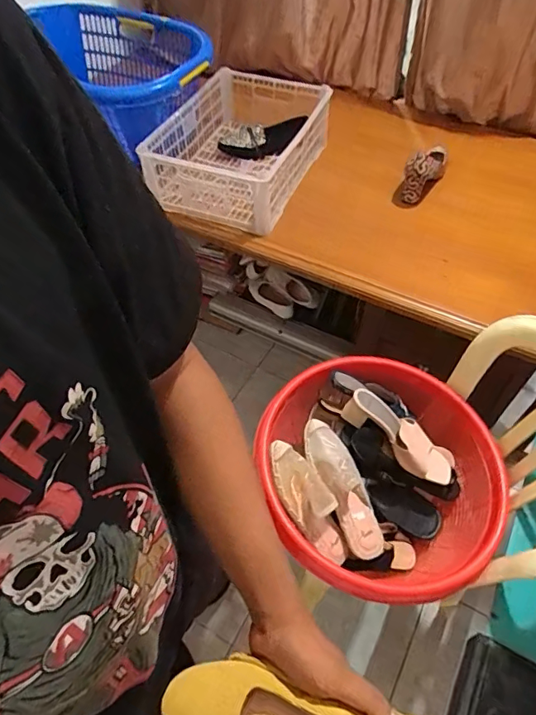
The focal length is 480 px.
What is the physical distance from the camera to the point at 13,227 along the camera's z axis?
0.223 meters

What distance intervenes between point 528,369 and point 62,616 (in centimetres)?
110.4

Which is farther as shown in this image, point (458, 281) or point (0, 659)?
point (458, 281)

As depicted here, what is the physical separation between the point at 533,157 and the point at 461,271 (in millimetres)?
474

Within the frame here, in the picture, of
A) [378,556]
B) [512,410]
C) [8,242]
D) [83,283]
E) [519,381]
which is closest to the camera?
[8,242]

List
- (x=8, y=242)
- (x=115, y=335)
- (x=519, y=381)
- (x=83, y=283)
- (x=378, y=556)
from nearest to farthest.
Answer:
(x=8, y=242) → (x=83, y=283) → (x=115, y=335) → (x=378, y=556) → (x=519, y=381)

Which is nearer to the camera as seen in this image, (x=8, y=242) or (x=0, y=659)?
(x=8, y=242)

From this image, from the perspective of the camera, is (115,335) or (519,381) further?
(519,381)

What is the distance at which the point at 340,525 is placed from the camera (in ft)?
2.831

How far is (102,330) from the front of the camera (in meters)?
0.288

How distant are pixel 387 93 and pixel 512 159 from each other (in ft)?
1.562

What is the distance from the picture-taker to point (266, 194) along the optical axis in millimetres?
1071

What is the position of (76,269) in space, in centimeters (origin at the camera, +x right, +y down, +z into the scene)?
(-10.1, -4.7, 25.4)

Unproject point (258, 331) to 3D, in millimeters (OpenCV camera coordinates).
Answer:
(-35, -97, 1794)

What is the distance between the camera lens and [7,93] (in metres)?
0.212

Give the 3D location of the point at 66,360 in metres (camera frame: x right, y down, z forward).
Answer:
(-0.107, 0.002, 0.255)

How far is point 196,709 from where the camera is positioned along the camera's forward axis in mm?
392

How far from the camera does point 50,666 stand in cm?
29.5

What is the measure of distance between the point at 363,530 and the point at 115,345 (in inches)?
27.62

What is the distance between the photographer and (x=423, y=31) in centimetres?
133.8

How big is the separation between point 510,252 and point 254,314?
953 millimetres

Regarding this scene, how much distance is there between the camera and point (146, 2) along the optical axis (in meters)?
1.595

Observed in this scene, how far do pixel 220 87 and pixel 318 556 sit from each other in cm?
119.3
